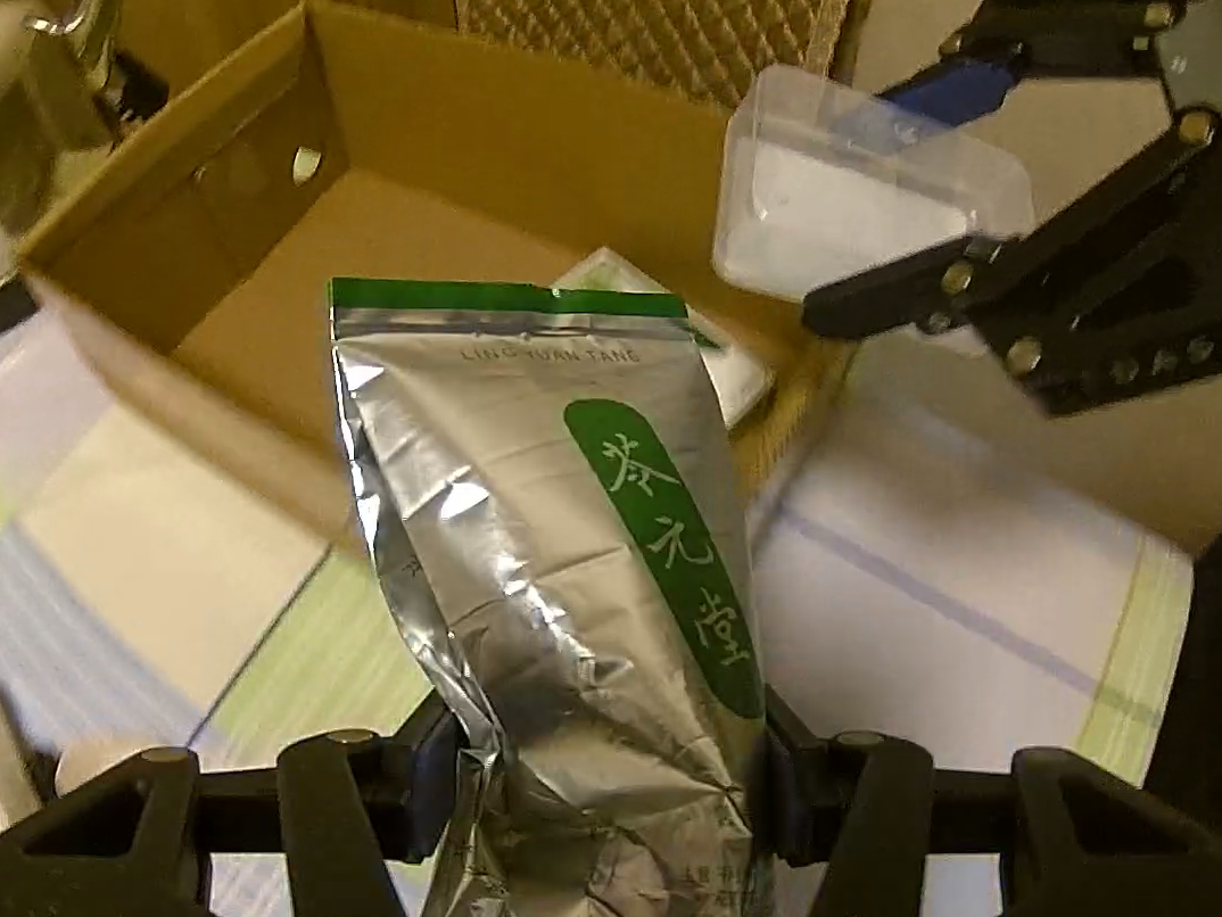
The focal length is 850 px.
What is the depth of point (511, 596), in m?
0.123
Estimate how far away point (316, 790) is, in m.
0.087
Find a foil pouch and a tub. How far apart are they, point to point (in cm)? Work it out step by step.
Foil pouch: pixel (558, 554), depth: about 12.5 cm
Tub: pixel (864, 209), depth: about 18.6 cm
Gap in the image plane: about 10.2 cm
Depth gap = 18.6 - 12.5 = 6.1 cm
Total distance = sqrt(gap in the image plane^2 + depth gap^2) = sqrt(10.2^2 + 6.1^2) = 11.9 cm
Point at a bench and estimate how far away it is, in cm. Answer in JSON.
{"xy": [943, 567], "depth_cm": 37.0}
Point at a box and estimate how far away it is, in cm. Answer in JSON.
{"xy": [442, 204], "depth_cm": 47.6}
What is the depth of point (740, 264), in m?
0.195
